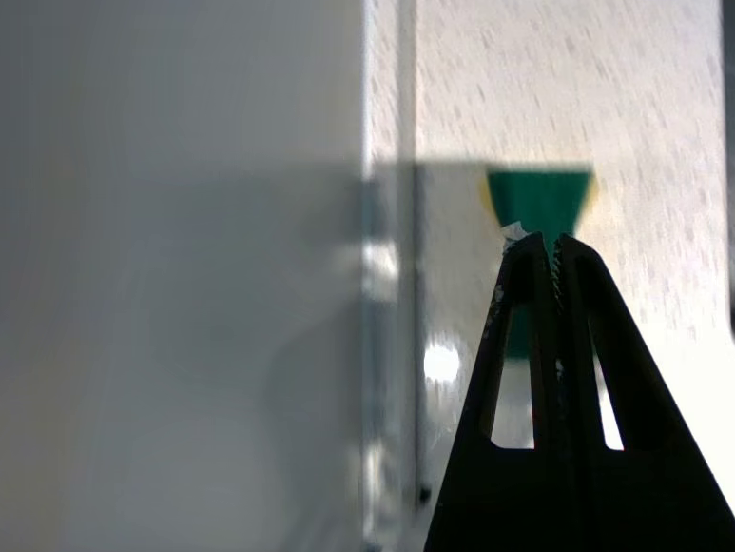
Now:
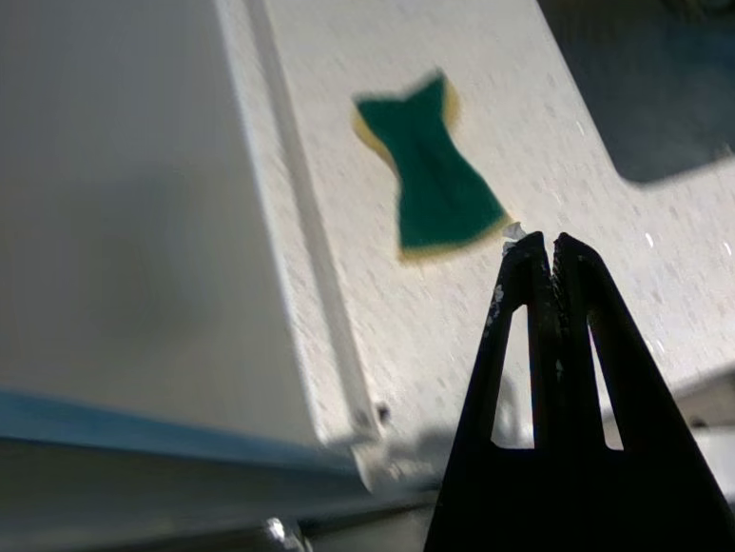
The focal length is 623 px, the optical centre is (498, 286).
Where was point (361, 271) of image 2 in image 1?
[446, 347]
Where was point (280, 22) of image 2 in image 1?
[430, 11]
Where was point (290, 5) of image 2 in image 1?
out of view
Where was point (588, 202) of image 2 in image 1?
[691, 356]
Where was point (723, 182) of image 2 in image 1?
out of view
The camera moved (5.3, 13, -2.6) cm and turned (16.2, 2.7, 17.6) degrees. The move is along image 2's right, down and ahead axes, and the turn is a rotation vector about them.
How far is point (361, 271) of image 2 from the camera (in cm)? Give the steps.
In image 1: (446, 347)
Lens distortion: small
Without the rotation = (446, 347) rotated by (-16.2, -2.7, -17.6) degrees = (463, 552)
Parallax in y = 552 - 271 = 281 px
Pixels from centre = 552 - 286 = 266 px
Depth = (focal length * move down - pixels from centre * move ahead) / parallax = (623 * 13 - 266 * (-2.6)) / 281 = (8099 - (-691.6)) / 281 = 8790.6 / 281 = 31.3 cm
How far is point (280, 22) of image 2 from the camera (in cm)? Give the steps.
In image 1: (430, 11)
Lens distortion: small
Without the rotation = (430, 11) rotated by (-16.2, -2.7, -17.6) degrees = (357, 233)
Parallax in y = 233 - 22 = 211 px
Pixels from centre = 233 - 286 = -53 px
Depth = (focal length * move down - pixels from centre * move ahead) / parallax = (623 * 13 - (-53) * (-2.6)) / 211 = (8099 - 137.8) / 211 = 7961.2 / 211 = 37.7 cm
